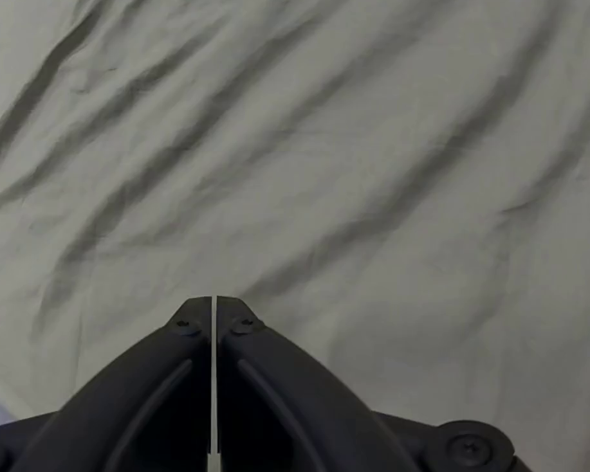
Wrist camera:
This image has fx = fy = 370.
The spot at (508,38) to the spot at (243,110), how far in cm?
13.8 cm

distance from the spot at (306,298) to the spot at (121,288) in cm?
10.3 cm

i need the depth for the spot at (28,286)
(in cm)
21.1 cm

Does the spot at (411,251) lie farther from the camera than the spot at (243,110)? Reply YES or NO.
NO

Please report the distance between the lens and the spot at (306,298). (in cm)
15.9 cm

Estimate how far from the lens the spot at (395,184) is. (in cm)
15.2 cm

